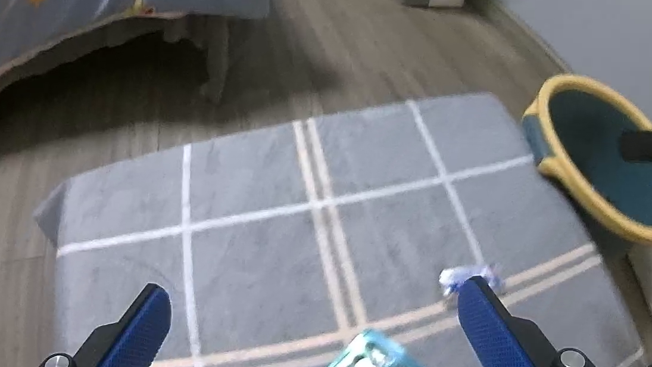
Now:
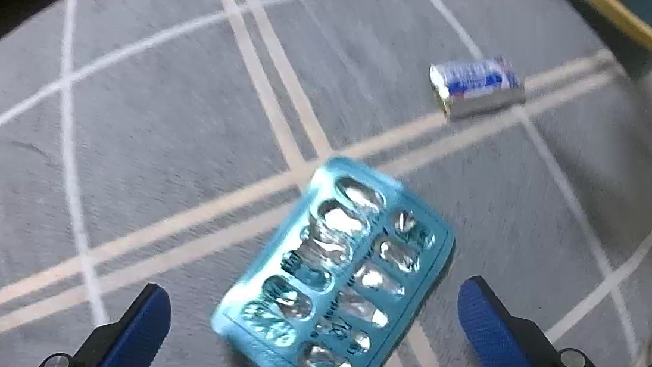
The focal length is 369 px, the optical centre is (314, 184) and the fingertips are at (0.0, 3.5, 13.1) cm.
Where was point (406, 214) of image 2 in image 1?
out of view
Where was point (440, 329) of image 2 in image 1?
out of view
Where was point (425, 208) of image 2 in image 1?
[417, 365]
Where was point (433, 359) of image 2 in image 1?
out of view
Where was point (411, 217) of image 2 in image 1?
out of view
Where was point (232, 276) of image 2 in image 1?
out of view
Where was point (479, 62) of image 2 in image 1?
[477, 266]
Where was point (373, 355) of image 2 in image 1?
out of view
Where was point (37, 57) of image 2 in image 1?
[159, 196]
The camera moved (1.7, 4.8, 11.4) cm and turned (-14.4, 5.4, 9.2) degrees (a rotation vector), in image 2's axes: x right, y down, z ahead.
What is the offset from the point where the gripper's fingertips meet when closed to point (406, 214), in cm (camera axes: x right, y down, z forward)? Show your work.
Match in image 1: out of view, so can't triangulate
Estimated depth ≈ 16.0 cm
Right of the camera = (x - centre x) × depth / focal length = (406 - 314) × 16.0 / 369 = 4.0 cm
Down from the camera = (y - centre y) × depth / focal length = (214 - 184) × 16.0 / 369 = 1.3 cm
Offset = (right, down, depth) - fingertips = (4.0, 1.3, 16.0) - (0.0, 3.5, 13.1) = (4.0, -2.2, 2.9) cm
Is that point where the fingertips would close? no
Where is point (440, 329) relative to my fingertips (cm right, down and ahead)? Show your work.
Match in image 1: out of view, so can't triangulate
Estimated depth ≈ 15.1 cm
Right of the camera ≈ 5.7 cm
Down from the camera ≈ 6.6 cm
Offset = (right, down, depth) - fingertips = (5.7, 6.6, 15.1) - (0.0, 3.5, 13.1) = (5.7, 3.1, 2.0) cm
Is that point where the fingertips would close? no
